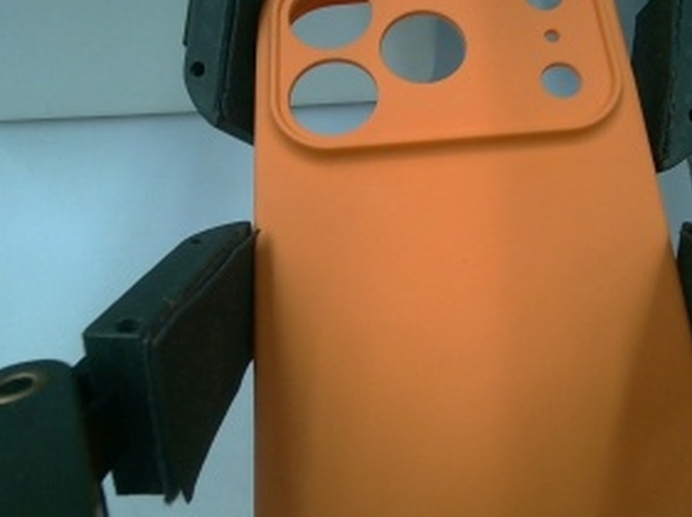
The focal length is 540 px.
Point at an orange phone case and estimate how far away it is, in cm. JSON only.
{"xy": [481, 387], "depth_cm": 8.0}
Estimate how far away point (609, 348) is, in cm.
8.2
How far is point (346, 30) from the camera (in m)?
0.22
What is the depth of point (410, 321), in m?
0.08
